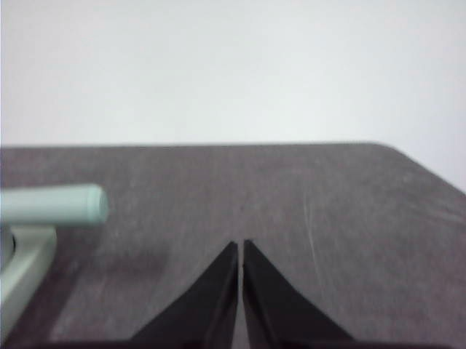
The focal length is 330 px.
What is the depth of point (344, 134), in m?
0.764
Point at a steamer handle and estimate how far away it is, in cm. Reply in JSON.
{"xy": [55, 204], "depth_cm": 24.6}
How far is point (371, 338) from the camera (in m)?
0.284
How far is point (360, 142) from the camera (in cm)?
77.8
